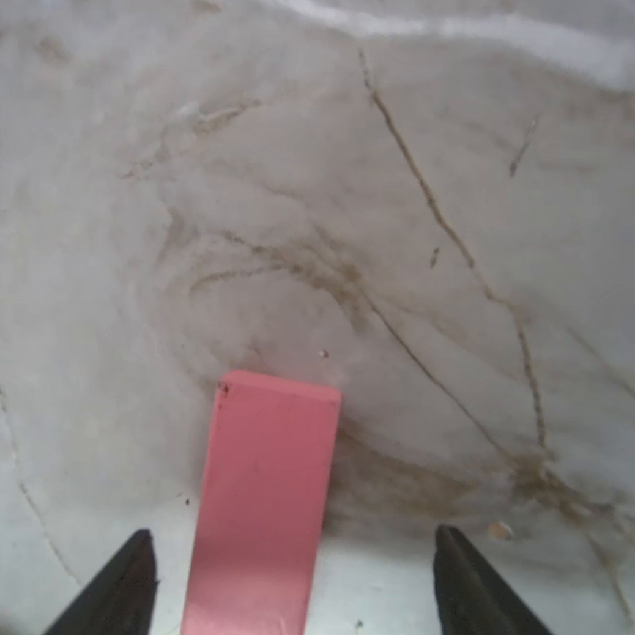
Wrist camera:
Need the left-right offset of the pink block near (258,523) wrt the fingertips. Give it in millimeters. left by 9 millimetres
